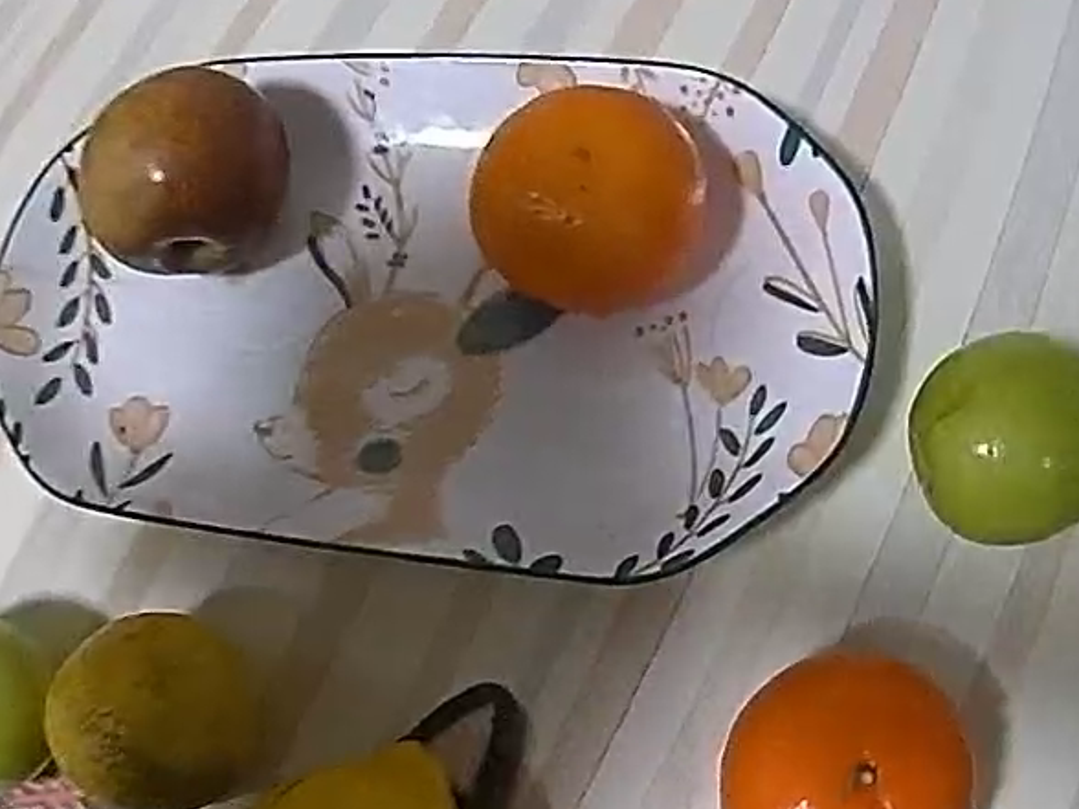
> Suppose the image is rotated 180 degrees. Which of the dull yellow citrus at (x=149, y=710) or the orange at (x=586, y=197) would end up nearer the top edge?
the dull yellow citrus
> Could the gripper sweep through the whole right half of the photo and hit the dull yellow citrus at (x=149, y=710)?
no
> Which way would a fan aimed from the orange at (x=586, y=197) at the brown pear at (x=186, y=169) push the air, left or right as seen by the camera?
left
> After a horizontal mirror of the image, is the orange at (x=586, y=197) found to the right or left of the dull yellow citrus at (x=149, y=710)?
left
